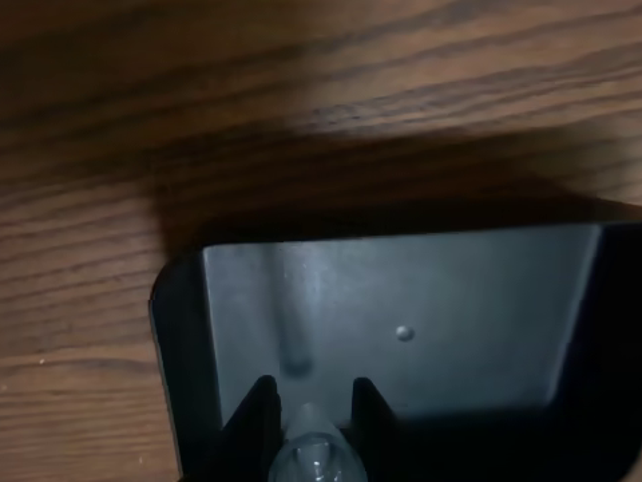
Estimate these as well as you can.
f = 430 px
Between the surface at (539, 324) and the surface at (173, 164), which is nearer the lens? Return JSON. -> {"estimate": "surface at (173, 164)"}
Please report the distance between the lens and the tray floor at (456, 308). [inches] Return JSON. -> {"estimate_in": 7.2}
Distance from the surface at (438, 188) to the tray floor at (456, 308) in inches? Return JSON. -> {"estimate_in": 2.1}
